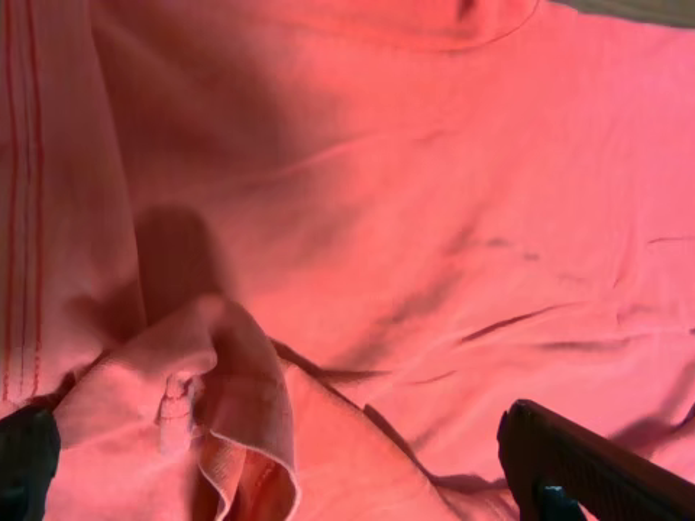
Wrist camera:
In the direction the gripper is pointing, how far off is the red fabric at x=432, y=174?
13.6 centimetres along the approach axis.
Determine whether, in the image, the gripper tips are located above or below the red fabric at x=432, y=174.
In the image, the gripper tips are below the red fabric at x=432, y=174.
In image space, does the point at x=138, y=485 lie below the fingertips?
Yes.
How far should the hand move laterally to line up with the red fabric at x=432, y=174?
Maybe 6.9 centimetres to the right.
